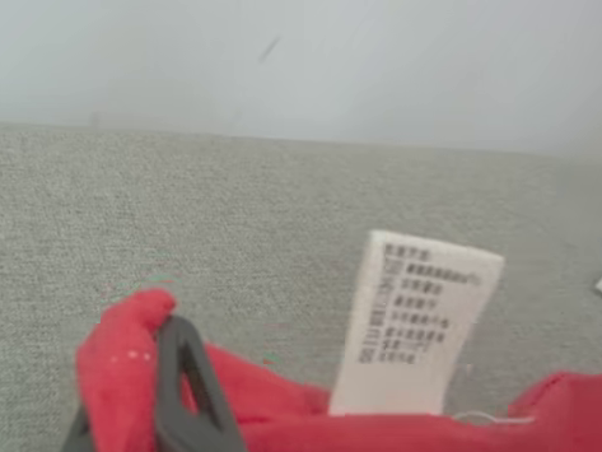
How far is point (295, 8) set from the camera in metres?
0.455

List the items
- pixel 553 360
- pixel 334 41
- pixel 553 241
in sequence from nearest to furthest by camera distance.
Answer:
1. pixel 553 360
2. pixel 553 241
3. pixel 334 41

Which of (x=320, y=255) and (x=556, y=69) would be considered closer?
(x=320, y=255)

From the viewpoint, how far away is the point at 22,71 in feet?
1.277

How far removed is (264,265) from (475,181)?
7.17 inches

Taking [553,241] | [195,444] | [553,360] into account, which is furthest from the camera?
[553,241]

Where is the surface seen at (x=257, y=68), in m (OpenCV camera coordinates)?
(-0.033, -0.112, 0.466)

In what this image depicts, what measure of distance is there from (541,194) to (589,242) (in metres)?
0.050

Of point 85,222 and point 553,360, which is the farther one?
point 553,360

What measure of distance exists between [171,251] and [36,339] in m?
0.067

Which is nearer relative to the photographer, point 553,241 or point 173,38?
point 553,241

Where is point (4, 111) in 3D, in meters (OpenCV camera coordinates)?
(-0.197, -0.080, 0.395)

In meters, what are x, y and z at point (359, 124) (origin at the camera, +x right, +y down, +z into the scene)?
(0.043, -0.079, 0.533)

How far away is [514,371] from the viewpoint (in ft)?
0.710

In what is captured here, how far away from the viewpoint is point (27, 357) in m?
0.145

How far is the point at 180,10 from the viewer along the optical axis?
0.418 m

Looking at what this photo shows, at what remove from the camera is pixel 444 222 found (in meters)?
0.307

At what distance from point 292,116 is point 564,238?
231 mm

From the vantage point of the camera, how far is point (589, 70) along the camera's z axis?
0.603 meters

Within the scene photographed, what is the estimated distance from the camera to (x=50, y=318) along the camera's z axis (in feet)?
0.522

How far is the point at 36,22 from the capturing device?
0.377 metres

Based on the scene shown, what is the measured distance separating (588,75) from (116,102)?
40.3cm

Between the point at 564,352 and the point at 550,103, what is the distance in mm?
414
